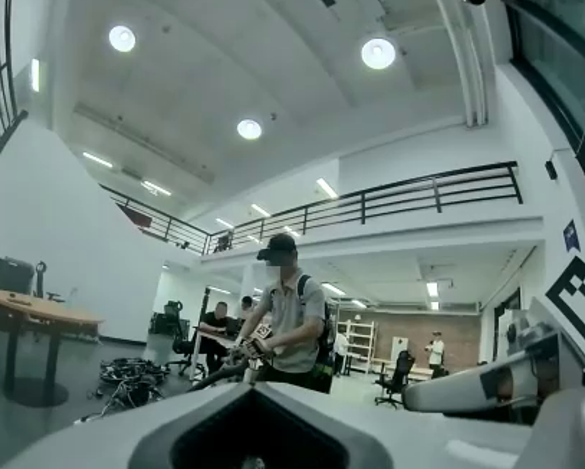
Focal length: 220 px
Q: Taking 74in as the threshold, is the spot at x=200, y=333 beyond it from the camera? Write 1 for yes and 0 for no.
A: 1
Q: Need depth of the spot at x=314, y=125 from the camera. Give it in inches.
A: 206.4in
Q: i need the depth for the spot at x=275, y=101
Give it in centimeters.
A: 472.0cm
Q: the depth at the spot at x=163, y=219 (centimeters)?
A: 585.7cm
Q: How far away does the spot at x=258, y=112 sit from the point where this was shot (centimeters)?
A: 499.0cm
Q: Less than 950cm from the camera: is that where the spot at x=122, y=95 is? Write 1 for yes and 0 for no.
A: 1
